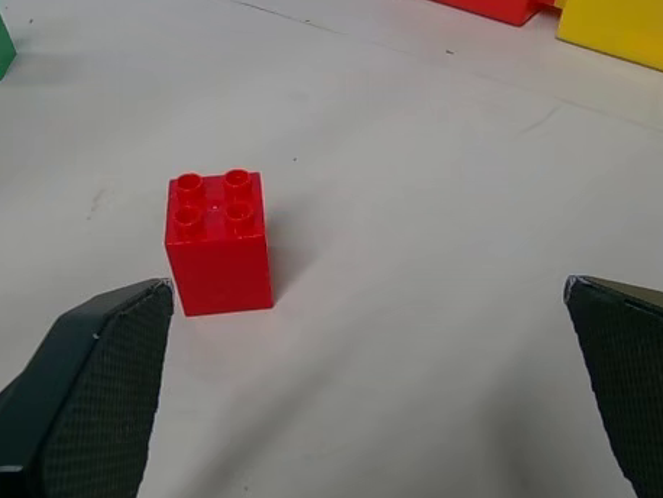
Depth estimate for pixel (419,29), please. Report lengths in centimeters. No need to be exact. 33
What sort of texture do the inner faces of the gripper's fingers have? A fine, ridged grid texture
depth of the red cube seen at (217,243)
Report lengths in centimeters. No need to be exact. 16
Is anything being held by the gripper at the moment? No, nothing
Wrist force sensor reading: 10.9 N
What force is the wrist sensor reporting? 10.9 N
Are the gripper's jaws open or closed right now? The gripper is open.
